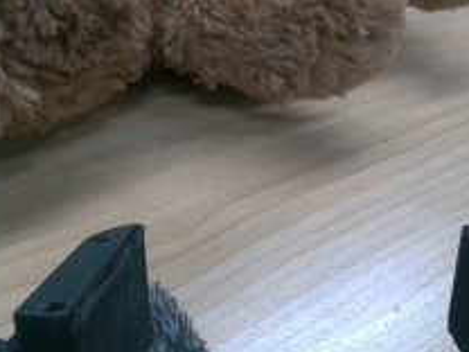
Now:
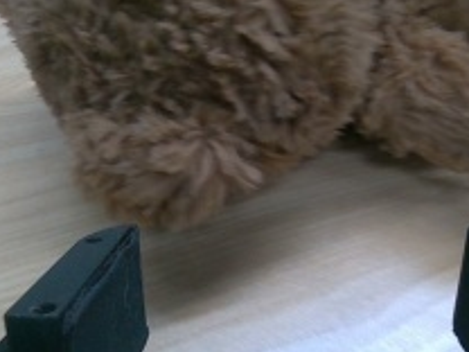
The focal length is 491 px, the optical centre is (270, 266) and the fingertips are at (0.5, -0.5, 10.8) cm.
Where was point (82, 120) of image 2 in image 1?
out of view
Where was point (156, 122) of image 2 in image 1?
out of view
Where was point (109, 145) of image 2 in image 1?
out of view
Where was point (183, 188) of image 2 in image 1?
out of view
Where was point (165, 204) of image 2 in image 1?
out of view
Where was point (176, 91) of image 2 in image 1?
out of view
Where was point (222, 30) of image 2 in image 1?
out of view
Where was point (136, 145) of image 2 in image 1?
out of view
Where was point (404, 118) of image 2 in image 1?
[202, 46]
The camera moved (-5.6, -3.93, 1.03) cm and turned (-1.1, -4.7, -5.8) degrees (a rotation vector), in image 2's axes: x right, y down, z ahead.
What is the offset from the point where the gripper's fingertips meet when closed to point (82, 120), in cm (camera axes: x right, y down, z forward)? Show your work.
Same point in image 1: out of view, so can't triangulate
Depth ≈ 15.2 cm
Right of the camera = (x - centre x) × depth / focal length = (82 - 270) × 15.2 / 491 = -5.8 cm
Down from the camera = (y - centre y) × depth / focal length = (120 - 266) × 15.2 / 491 = -4.5 cm
From the fingertips = (right, down, depth) - fingertips = (-5.8, -4.5, 15.2) - (0.5, -0.5, 10.8) = (-6.3, -4.0, 4.4) cm
Between the fingers? no
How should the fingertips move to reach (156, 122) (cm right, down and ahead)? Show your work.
Same point in image 1: out of view, so can't triangulate
Depth ≈ 14.6 cm
Right of the camera = (x - centre x) × depth / focal length = (156 - 270) × 14.6 / 491 = -3.4 cm
Down from the camera = (y - centre y) × depth / focal length = (122 - 266) × 14.6 / 491 = -4.3 cm
From the fingertips = (right, down, depth) - fingertips = (-3.4, -4.3, 14.6) - (0.5, -0.5, 10.8) = (-3.9, -3.8, 3.8) cm
Between the fingers? no
